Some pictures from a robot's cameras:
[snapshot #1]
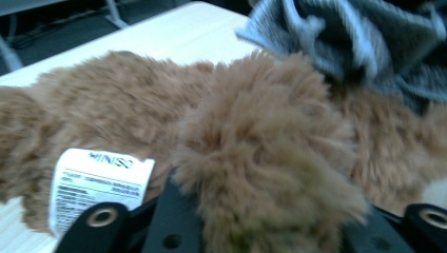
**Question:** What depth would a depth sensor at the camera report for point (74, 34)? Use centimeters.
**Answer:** 175.7

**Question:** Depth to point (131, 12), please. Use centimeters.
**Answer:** 201.5

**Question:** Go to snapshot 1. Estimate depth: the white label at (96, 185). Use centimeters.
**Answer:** 9.8

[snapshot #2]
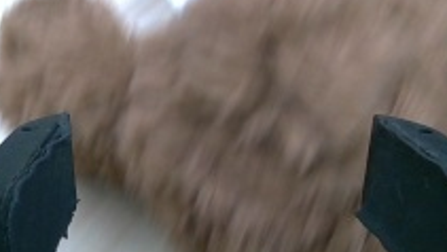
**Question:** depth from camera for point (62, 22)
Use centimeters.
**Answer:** 19.2

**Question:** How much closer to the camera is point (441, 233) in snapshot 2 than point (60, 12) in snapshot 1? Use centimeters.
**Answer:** 179.0

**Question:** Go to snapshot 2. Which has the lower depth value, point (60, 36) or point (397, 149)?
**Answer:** point (397, 149)

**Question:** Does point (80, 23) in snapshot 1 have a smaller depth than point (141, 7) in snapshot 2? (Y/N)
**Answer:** N.

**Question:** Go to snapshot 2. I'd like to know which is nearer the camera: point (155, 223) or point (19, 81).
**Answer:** point (19, 81)

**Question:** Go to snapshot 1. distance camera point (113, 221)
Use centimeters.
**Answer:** 6.2

